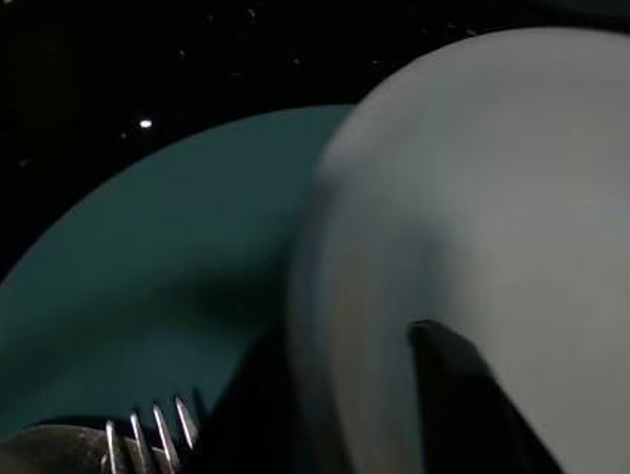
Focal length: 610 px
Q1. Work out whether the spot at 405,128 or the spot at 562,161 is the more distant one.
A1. the spot at 562,161

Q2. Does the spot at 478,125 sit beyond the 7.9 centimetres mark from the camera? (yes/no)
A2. yes

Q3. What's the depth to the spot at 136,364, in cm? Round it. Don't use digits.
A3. fourteen centimetres

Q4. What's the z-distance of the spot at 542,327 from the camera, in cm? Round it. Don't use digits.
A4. fifteen centimetres

